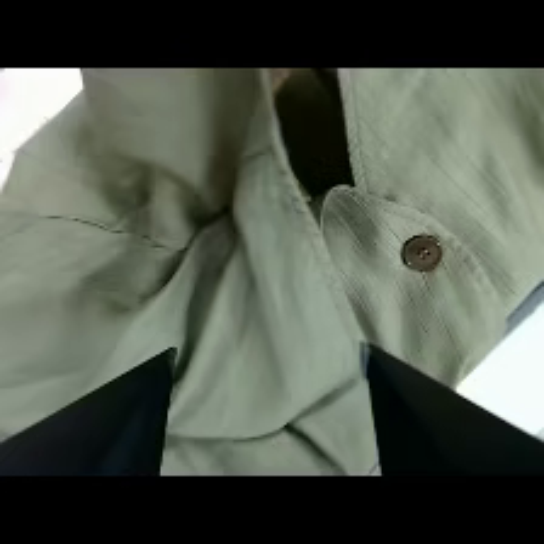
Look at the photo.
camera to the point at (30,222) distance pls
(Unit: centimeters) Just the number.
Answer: 30.4
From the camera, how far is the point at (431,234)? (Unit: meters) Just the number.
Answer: 0.322
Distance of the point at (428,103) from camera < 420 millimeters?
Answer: Yes
